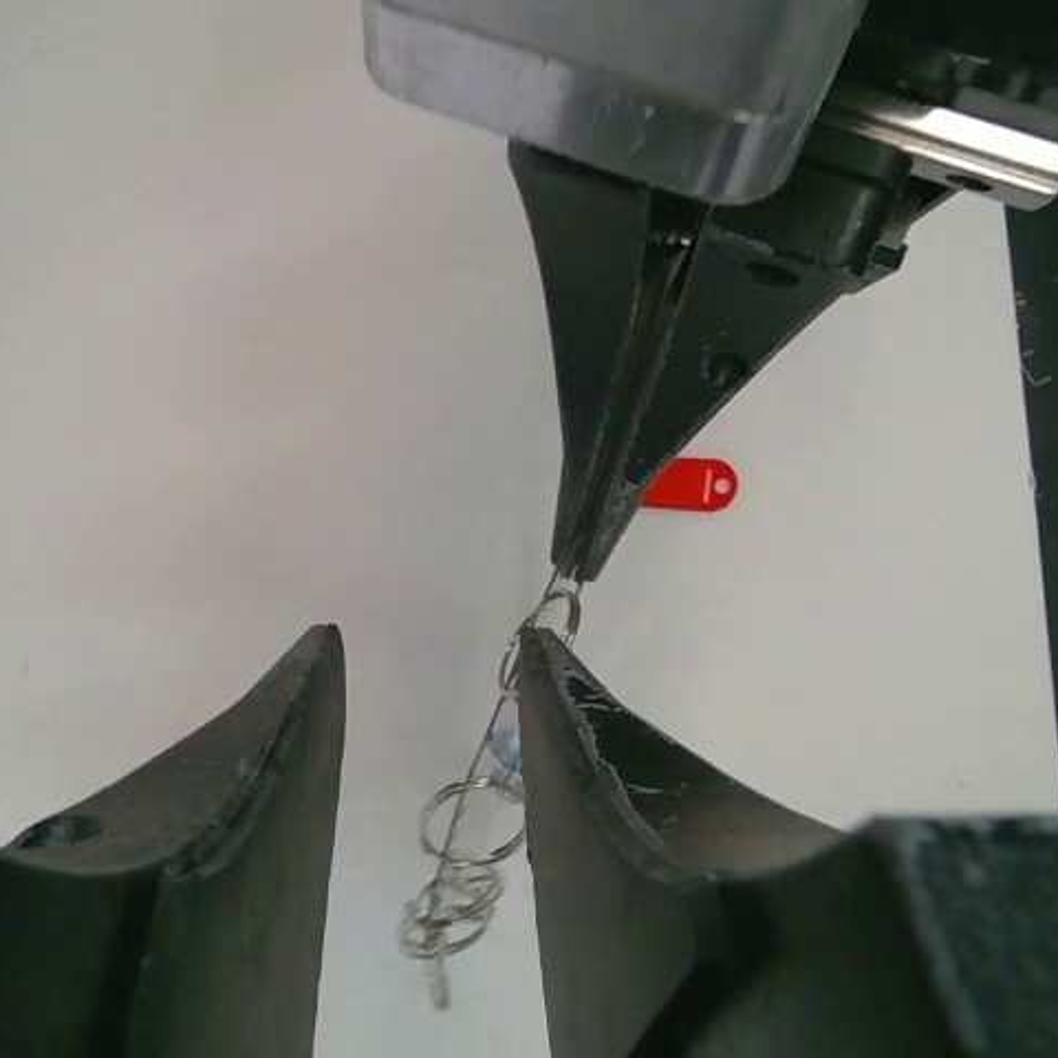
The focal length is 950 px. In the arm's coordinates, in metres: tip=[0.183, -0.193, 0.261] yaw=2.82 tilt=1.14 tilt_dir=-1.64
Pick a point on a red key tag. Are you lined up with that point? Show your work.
Red key tag: pixel (697, 486)
Spot straight below the gripper: (755, 687)
Error right in the picture ≈ -0.017 m
Error up in the picture ≈ 0.082 m
Picture right, in the arm's axes = (cos(yaw), sin(yaw)) = (cos(2.82), sin(2.82)) = (-0.949, 0.316)
Picture up, in the arm's axes = (-sin(yaw), cos(yaw)) = (-0.316, -0.949)
Move = error right * picture right + error up * picture up = -0.017 * (-0.949, 0.316) + 0.082 * (-0.316, -0.949) = (-0.010, -0.083) m
Goal = tip + move = (0.183, -0.193) + (-0.010, -0.083) = (0.173, -0.276) m
Distance to move = sqrt((-0.010)^2 + (-0.083)^2) = 0.084 m
Lined up (within 0.02 m)? 0.084 >= 0.02, so no
